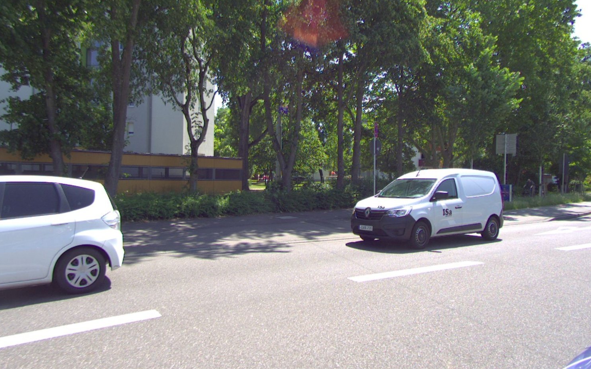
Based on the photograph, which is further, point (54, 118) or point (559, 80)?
point (559, 80)

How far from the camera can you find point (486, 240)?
1031 centimetres

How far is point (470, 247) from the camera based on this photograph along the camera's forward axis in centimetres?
901

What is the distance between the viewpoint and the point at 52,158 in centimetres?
1109

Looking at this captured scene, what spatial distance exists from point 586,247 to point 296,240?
6.43 metres

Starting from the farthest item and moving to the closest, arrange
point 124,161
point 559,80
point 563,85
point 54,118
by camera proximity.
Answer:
1. point 559,80
2. point 563,85
3. point 124,161
4. point 54,118

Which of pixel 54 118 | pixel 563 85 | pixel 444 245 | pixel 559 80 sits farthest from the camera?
pixel 559 80

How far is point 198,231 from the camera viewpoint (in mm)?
10227

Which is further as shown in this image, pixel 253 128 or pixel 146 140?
pixel 146 140

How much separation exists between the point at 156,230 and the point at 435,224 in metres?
6.75

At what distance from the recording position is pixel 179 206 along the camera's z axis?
12.6 m

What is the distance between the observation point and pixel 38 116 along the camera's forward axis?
10798 mm

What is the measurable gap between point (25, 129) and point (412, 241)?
10.6 metres

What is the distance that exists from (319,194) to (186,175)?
5857mm

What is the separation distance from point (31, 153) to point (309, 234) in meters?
8.32

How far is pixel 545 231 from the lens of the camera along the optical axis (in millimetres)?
12342

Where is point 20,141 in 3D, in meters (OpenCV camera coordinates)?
(-8.01, -1.21, 10.79)

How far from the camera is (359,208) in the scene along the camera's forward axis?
9515 millimetres

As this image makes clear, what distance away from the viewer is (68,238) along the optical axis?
4813 millimetres

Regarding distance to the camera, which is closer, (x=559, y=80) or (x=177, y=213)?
(x=177, y=213)

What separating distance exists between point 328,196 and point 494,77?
9.43 metres

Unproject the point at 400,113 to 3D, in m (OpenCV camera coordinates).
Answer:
(5.68, -3.75, 22.13)

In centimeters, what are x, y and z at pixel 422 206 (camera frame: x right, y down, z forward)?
(277, 46, 897)
